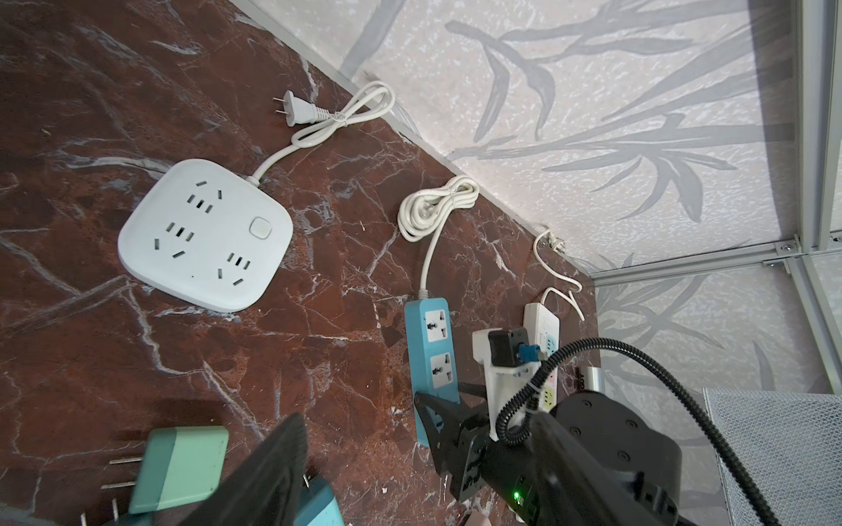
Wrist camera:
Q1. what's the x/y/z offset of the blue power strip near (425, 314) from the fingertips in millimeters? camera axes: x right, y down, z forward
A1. (8, 7, 247)

